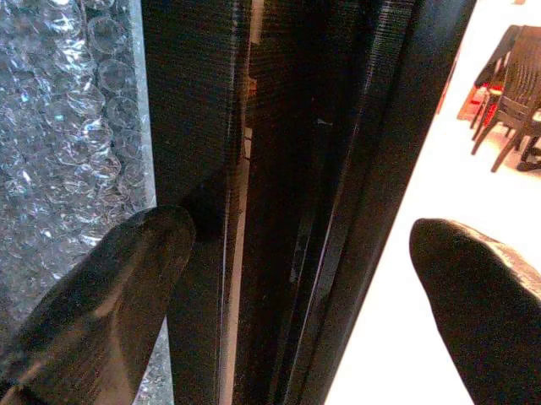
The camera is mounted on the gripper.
How far off is pixel (x=488, y=256) from whoever took this picture? Reply in plain English.
=> 7.4 centimeters.
When you look at this photo, can you tell me which of the two, pixel (x=112, y=127) or pixel (x=145, y=311), is positioned farther away from the camera that took it? Reply in plain English.
=> Pixel (x=112, y=127) is deeper.
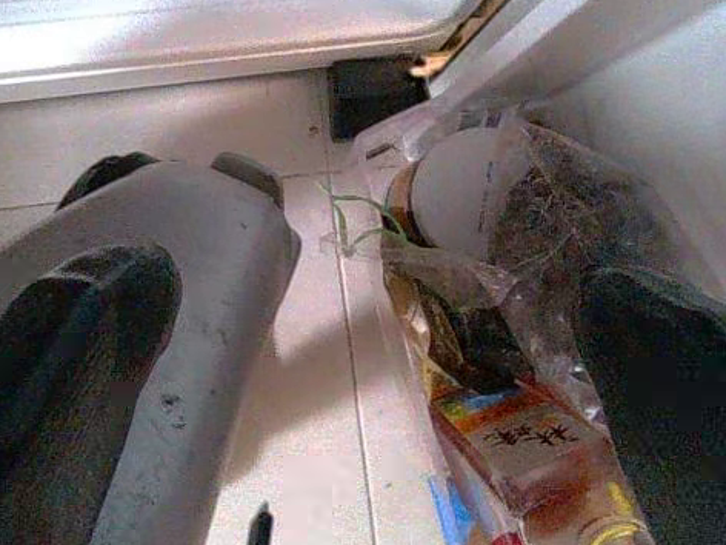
How far off is pixel (x=303, y=311) from whoever took this picture? Reply in plain English.
=> 56.0 centimeters.
When you look at this photo, can you tell me which of the two, pixel (x=691, y=80) or pixel (x=273, y=33), is positioned farther away from the camera that took it? Reply in plain English.
=> Pixel (x=273, y=33) is deeper.
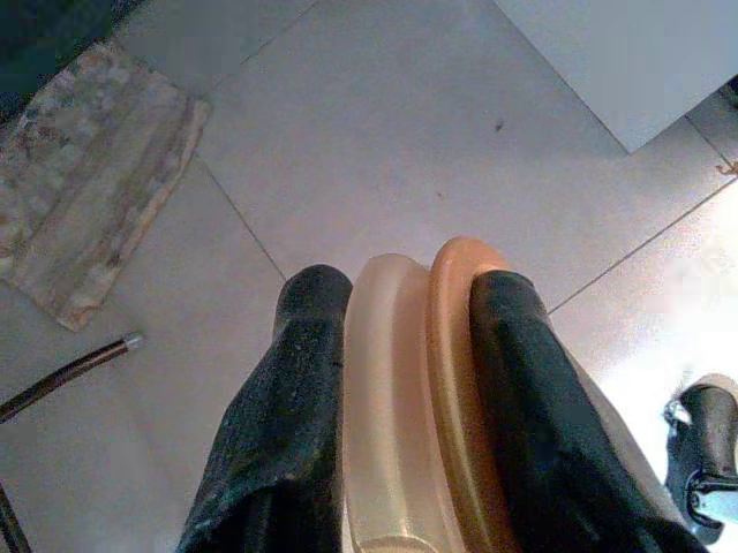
How far off is pixel (x=30, y=244) from whoever took this picture? Reply in plain English.
=> 74.8 centimeters.
When you look at this photo, can you tell me which of the two, pixel (x=78, y=201) or pixel (x=506, y=86), is positioned farther away from the camera that took it? Reply in plain English.
=> Pixel (x=78, y=201) is deeper.
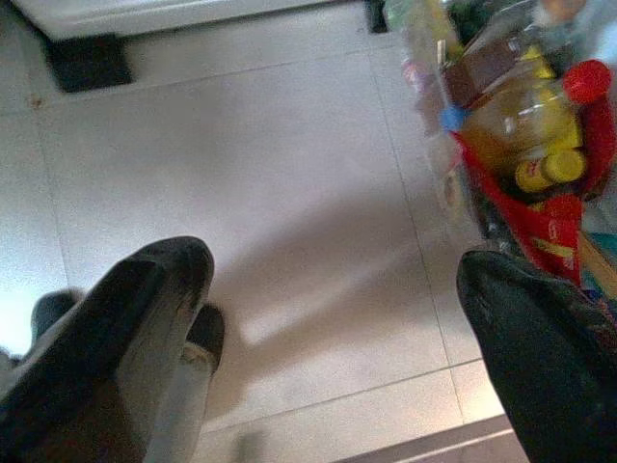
How far off is pixel (x=364, y=396) from whoever took this picture? Reply in plain English.
=> 63.9 centimeters.
